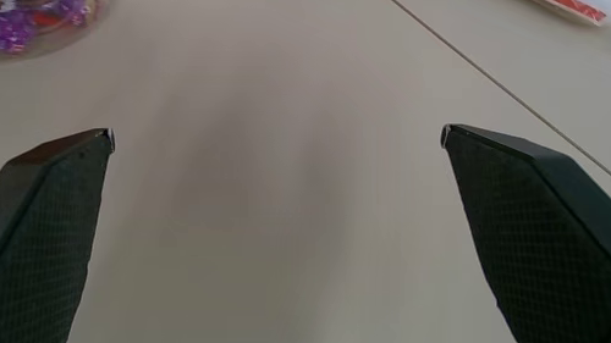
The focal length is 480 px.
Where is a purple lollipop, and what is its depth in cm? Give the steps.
Location: (6, 31)
Edge pixels: (8, 11), (8, 53)
Size in pixels = 53 - 11 = 42 px
Actual size: about 1.9 cm
Distance = focal length * actual size / size in pixels = 480 * 1.9 / 42 = 21.7 cm
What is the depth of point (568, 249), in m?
0.064
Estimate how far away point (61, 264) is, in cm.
7.4
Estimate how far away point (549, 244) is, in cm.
6.8
